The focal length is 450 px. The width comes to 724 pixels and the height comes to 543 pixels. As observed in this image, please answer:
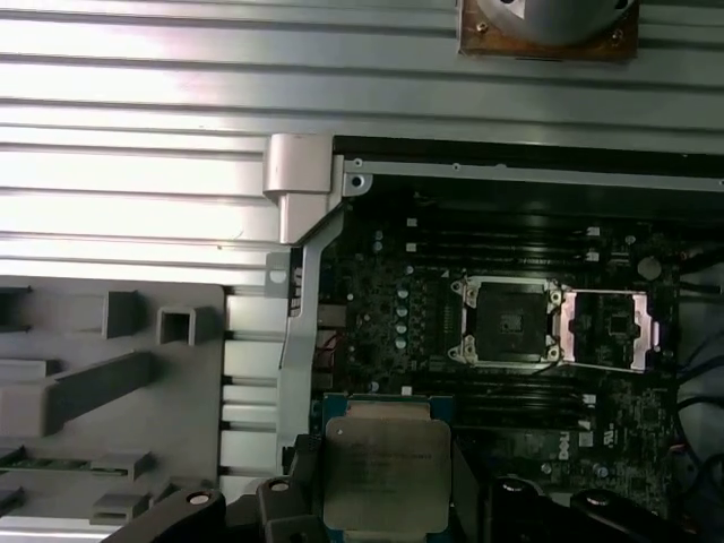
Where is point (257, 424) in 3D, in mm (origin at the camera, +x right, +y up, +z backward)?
(-90, -131, -395)

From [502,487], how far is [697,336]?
375 mm

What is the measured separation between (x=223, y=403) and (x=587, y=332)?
31.8cm

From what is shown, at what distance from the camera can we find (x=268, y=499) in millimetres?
102

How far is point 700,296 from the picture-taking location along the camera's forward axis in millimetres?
390

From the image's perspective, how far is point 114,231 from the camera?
1.306ft

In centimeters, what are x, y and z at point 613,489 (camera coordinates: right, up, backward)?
(21.3, -17.9, -37.3)

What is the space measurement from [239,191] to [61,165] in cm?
16.3

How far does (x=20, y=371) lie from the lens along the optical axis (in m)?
0.377

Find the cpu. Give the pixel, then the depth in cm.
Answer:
[385, 470], 15.0 cm

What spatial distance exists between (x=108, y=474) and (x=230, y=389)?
0.114 meters

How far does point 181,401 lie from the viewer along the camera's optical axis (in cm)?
38.8

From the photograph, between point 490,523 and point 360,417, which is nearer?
point 490,523

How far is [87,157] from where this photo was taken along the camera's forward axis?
15.74 inches

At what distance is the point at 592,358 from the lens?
37.3 centimetres

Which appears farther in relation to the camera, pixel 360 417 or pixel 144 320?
pixel 144 320

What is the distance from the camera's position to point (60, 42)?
0.402 m

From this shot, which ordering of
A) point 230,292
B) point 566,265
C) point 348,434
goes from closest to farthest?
point 348,434
point 566,265
point 230,292
